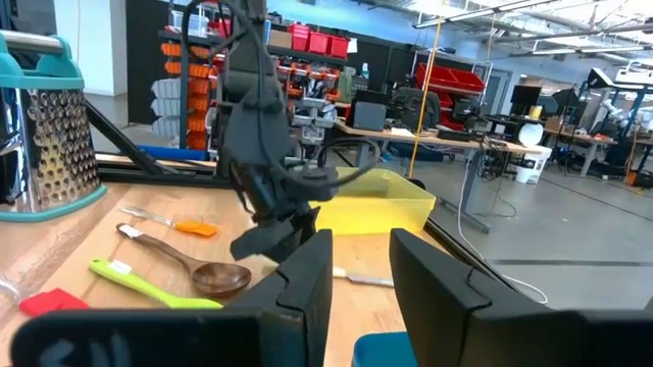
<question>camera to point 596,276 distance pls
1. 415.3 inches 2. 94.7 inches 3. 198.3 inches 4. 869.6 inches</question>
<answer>2.</answer>
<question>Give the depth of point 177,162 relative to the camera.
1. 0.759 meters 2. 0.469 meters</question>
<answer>1.</answer>
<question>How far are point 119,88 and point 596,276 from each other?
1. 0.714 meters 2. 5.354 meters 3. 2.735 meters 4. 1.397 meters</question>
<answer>2.</answer>
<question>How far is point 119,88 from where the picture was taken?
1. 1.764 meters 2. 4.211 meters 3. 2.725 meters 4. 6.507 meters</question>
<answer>2.</answer>
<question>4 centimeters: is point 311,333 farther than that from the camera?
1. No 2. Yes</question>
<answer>2.</answer>
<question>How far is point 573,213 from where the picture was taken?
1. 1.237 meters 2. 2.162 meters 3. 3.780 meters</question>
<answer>3.</answer>
